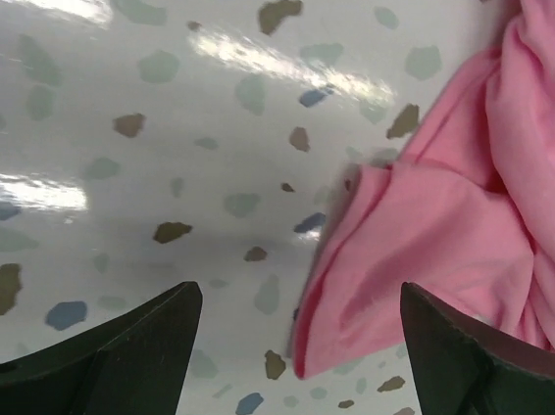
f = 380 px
required lateral move for the pink cloth at pixel x=497, y=211 = right
the pink cloth at pixel x=497, y=211 depth along approach from the fingertips (inches) = 1.9
